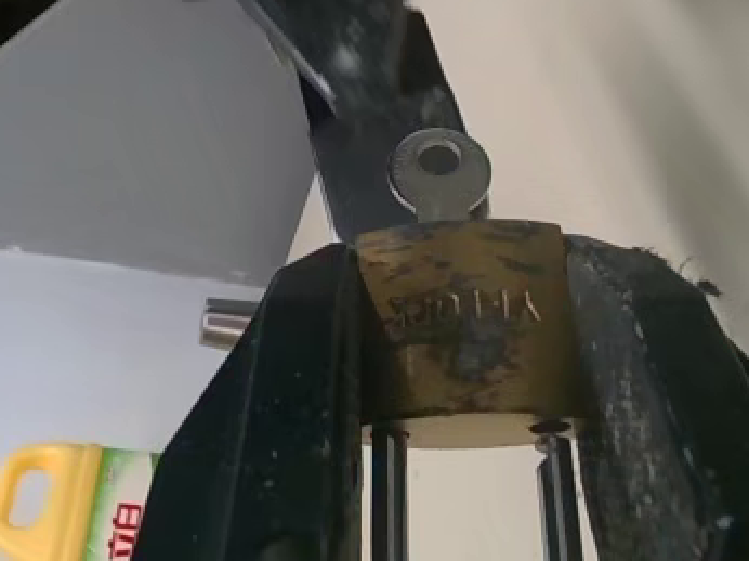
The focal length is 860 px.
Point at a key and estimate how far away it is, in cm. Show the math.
Position in the image: (438, 172)
Edge pixels: (390, 174), (490, 174)
Apparent size = 490 - 390 = 100 px
Real size: about 1.2 cm
Depth = focal length * real size / apparent size = 860 * 1.2 / 100 = 10.3 cm
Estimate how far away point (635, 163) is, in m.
0.242
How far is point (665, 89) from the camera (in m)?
0.231
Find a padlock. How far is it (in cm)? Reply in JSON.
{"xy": [462, 325], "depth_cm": 8.6}
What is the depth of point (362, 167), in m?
0.109
